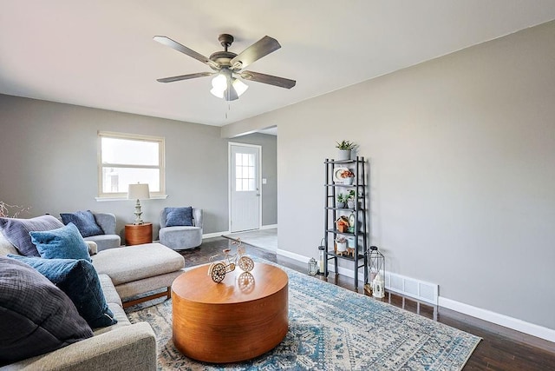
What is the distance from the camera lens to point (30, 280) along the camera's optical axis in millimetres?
1140

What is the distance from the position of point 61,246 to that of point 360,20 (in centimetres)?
288

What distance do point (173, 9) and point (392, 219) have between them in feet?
9.60

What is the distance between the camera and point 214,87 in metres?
2.60

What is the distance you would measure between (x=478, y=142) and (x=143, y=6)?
301 cm

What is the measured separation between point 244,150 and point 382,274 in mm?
4426

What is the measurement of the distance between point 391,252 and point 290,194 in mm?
1809

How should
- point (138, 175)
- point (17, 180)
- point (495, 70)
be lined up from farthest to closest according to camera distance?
point (138, 175) > point (17, 180) > point (495, 70)

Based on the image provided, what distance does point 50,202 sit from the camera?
4367mm

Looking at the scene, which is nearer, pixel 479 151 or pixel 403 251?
pixel 479 151

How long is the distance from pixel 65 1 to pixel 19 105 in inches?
126

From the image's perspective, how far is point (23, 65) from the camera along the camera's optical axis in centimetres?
298

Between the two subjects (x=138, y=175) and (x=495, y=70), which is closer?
(x=495, y=70)

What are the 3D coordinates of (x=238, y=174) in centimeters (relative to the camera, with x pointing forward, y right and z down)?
(665, -94, -27)

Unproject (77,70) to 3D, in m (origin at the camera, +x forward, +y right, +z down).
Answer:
(3.12, -2.25, -1.29)

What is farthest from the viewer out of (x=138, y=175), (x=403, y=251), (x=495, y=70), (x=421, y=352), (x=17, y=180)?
(x=138, y=175)

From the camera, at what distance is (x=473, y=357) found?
1958 mm

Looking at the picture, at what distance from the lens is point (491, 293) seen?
2496mm

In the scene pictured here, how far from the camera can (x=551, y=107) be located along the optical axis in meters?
2.19

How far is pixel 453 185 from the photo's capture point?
2723mm

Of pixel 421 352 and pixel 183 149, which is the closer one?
pixel 421 352

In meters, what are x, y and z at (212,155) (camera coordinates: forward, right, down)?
(6.15, -1.45, -0.67)

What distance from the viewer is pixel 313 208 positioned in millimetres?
4125
